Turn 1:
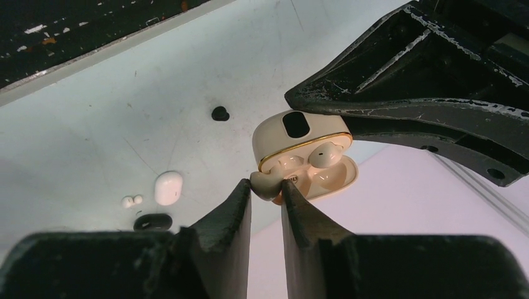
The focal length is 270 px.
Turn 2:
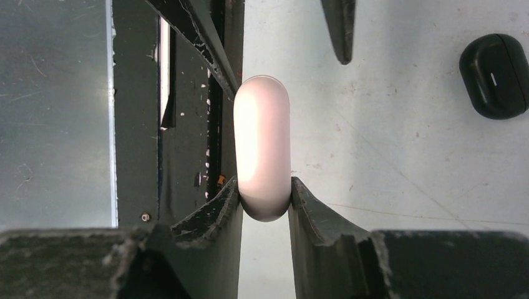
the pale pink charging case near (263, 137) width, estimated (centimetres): 2.3
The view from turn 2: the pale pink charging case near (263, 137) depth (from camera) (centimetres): 10.8
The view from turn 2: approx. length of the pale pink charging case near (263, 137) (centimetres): 6.3
